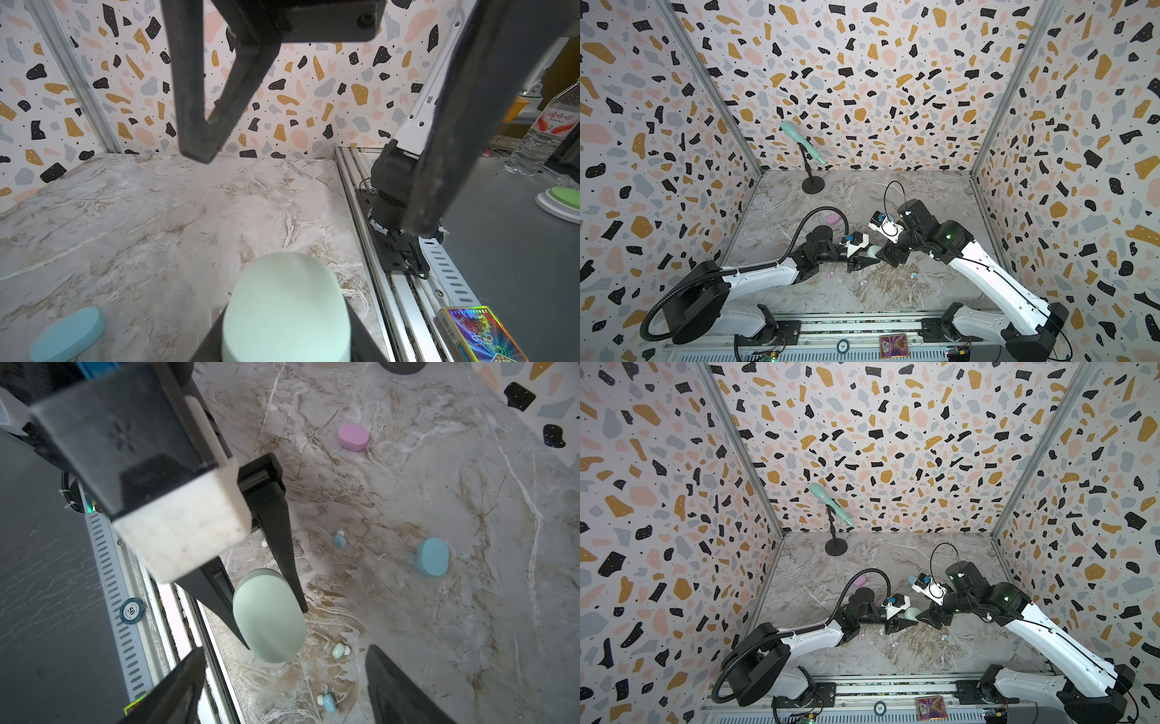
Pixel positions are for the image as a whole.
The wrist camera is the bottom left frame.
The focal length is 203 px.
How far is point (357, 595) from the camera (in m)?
0.34
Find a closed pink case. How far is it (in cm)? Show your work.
Position in the image: (353, 437)
Edges: (338, 431), (367, 442)
Span in the image = sqrt((367 - 338)**2 + (442 - 431)**2) = 31 px
True span ~ 5.9 cm
Depth = focal length * true span / span in the image = 203 * 5.9 / 31 = 38.6 cm
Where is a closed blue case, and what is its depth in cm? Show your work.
Position in the image: (432, 557)
Edges: (432, 537), (432, 576)
Span in the image = 576 - 537 = 39 px
True span ~ 5.9 cm
Depth = focal length * true span / span in the image = 203 * 5.9 / 39 = 30.7 cm
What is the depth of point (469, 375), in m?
0.44
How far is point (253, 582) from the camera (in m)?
0.13
